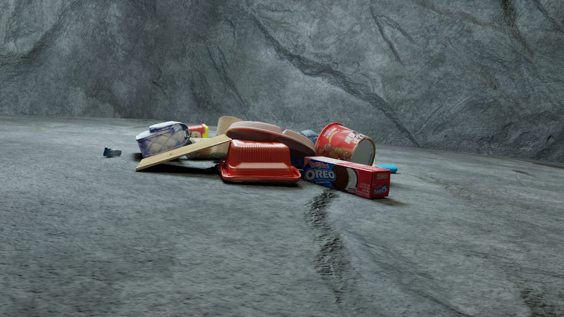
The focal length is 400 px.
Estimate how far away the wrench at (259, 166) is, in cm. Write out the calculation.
Opposite edges: (220, 166), (299, 171)
Real span parallel to the image plane ≈ 19.6 cm
Span in the image = √((299 − 220)² + (171 − 166)²) = 79 px
Distance from the camera = focal length × real span / span in the image = 400 × 19.6 / 79 = 99.2 cm
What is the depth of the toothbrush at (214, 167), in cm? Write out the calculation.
Opposite edges: (207, 174), (222, 161)
Real span parallel to the image plane ≈ 4.7 cm
Span in the image = √((222 − 207)² + (174 − 161)²) = 20 px
Distance from the camera = focal length × real span / span in the image = 400 × 4.7 / 20 = 94.0 cm
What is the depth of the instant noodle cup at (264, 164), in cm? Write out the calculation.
Opposite edges: (218, 167), (298, 170)
Real span parallel to the image plane ≈ 17.5 cm
Span in the image = √((298 − 218)² + (170 − 167)²) = 80 px
Distance from the camera = focal length × real span / span in the image = 400 × 17.5 / 80 = 87.5 cm
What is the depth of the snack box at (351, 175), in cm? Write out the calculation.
Opposite edges: (303, 169), (389, 186)
Real span parallel to the image plane ≈ 18.5 cm
Span in the image = √((389 − 303)² + (186 − 169)²) = 88 px
Distance from the camera = focal length × real span / span in the image = 400 × 18.5 / 88 = 84.1 cm
